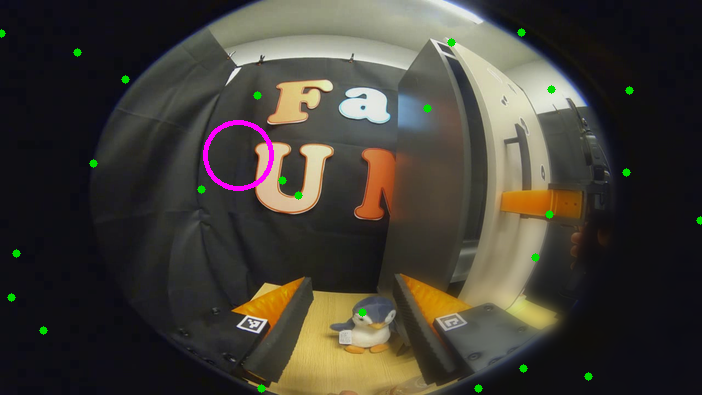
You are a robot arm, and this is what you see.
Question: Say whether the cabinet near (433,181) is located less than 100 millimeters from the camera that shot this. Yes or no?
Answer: no

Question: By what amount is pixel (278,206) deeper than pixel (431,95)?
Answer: 330 millimeters

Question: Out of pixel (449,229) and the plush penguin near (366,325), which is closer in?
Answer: pixel (449,229)

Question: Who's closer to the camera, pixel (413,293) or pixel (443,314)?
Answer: pixel (443,314)

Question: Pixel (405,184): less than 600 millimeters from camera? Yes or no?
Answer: yes

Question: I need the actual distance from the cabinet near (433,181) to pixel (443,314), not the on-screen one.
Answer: 275 millimeters

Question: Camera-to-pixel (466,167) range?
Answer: 213 millimeters

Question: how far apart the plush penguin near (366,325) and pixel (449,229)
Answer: 283 millimeters

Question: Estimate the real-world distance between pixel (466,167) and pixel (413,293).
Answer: 204 millimeters

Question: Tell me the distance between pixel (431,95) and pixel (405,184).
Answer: 265 millimeters

